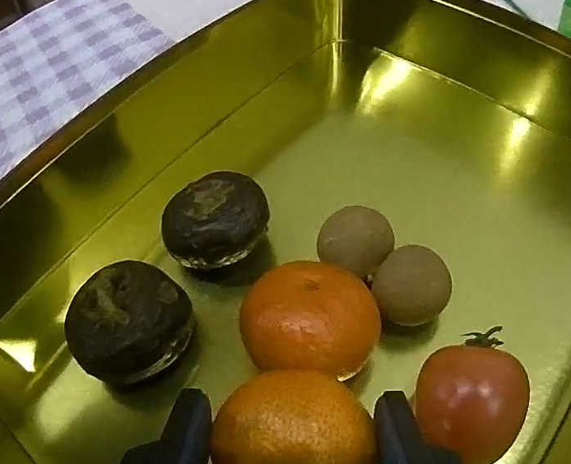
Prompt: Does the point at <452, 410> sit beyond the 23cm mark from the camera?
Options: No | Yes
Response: No

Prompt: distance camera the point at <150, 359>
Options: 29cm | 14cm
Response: 14cm

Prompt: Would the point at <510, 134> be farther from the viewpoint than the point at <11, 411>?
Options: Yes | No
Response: Yes

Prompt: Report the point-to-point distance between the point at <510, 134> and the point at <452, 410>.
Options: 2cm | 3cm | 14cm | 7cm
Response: 14cm

